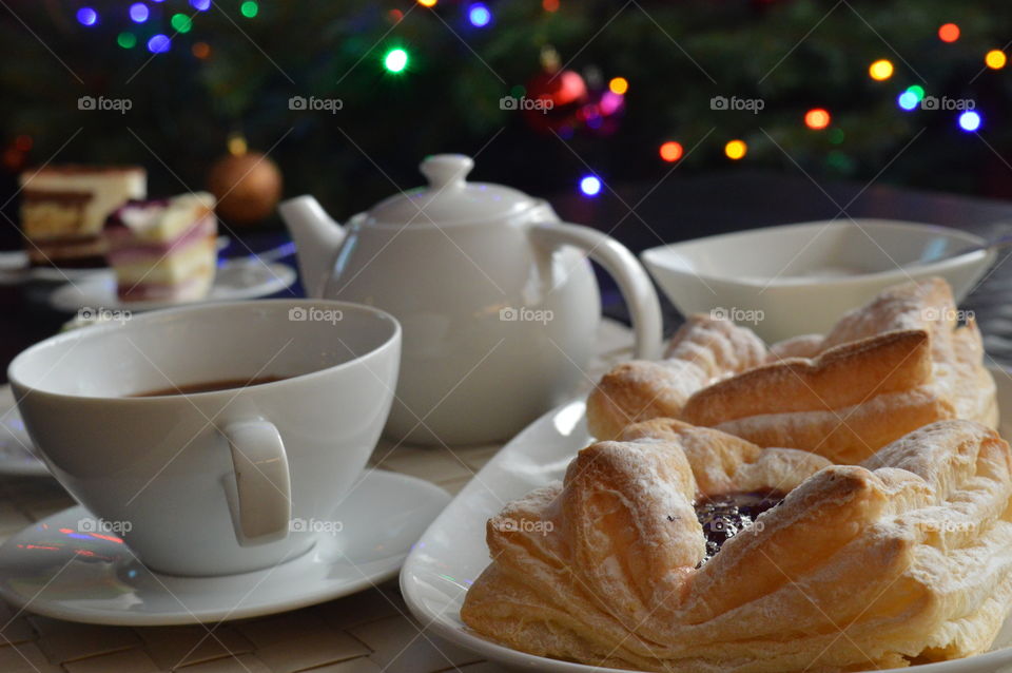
How long is the white bowl, measured along its longest visible side, in mm?
150mm
Ignore everything else; how wide is the white teacup, in mm?
112mm
How far from the camera would you say the teapot lid is, in mm?
689mm
Looking at this picture, how long is the teapot lid, in mm?
63mm
How long is the puff pastry at x=837, y=380, in mm?
133mm
